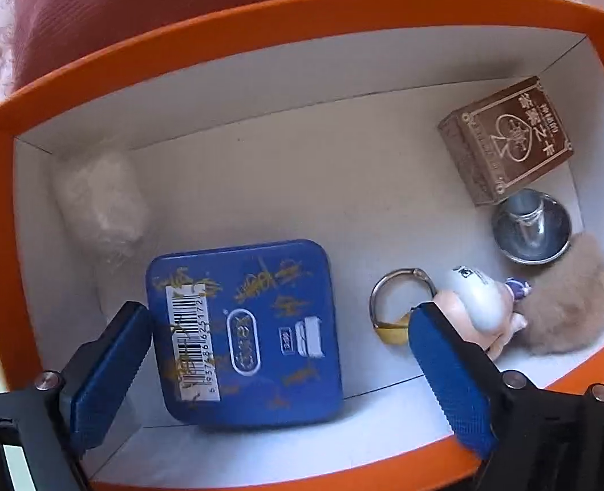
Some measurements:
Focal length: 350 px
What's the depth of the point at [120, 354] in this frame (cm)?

8.7 cm

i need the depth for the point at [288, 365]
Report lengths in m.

0.113 m

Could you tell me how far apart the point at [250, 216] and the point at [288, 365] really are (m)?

0.060 m

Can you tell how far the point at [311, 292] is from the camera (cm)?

11.5 cm

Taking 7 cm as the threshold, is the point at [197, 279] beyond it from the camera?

yes

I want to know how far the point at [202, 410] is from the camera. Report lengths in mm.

112 mm

